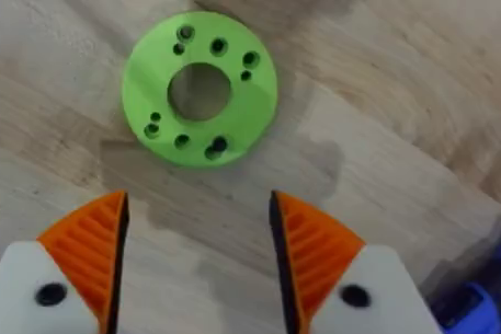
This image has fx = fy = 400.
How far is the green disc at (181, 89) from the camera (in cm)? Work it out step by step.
True span ≈ 8.7 cm
Edge pixels: (122, 89), (276, 89)
Apparent span = 276 - 122 = 154 px
Distance from the camera = focal length × true span / apparent span = 400 × 8.7 / 154 = 22.6 cm
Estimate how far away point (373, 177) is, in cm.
27.5
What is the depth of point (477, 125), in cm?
26.2
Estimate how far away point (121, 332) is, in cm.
32.5
